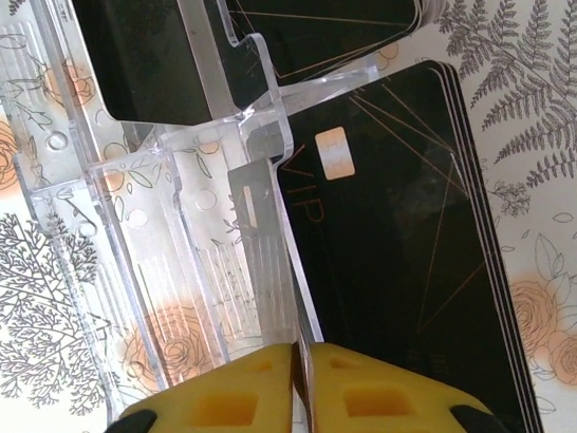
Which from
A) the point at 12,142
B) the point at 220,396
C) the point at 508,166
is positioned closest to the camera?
the point at 220,396

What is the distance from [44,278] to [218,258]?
0.225 feet

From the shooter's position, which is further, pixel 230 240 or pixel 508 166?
pixel 508 166

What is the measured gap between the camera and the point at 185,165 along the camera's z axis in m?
0.17

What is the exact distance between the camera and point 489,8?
0.20 metres

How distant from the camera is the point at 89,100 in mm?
164

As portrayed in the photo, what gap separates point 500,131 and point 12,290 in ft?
0.76

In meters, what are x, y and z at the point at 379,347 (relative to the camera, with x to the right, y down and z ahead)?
(0.022, 0.031, 0.098)

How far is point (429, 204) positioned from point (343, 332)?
41 mm

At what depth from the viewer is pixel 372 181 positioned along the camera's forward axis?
0.09 m

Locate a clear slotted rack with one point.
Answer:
(197, 268)

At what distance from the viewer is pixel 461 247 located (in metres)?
0.08

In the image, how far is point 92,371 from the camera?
0.17m

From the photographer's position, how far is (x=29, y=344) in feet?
0.54

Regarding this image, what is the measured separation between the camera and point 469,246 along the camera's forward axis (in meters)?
0.08

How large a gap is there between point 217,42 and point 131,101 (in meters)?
0.03

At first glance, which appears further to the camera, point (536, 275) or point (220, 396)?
point (536, 275)

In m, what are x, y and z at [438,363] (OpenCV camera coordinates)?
(0.032, 0.032, 0.089)
